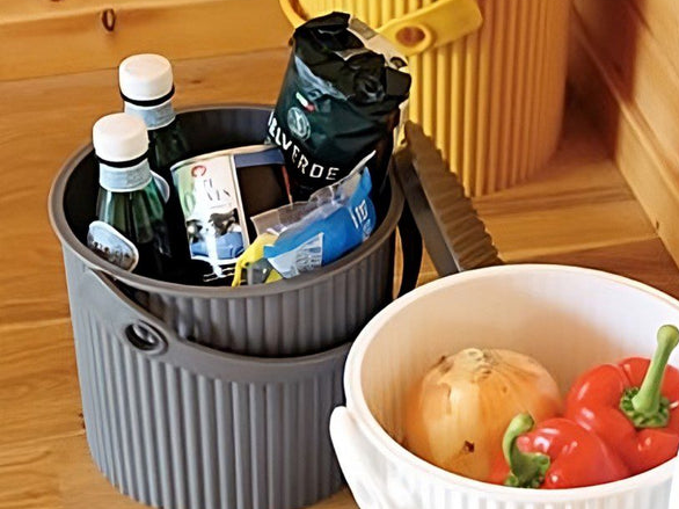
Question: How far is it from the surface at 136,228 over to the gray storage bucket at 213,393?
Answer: About 0.11 m.

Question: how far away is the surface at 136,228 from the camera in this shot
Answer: About 1.45 m.

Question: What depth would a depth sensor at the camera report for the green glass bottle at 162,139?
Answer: About 1.49 m.

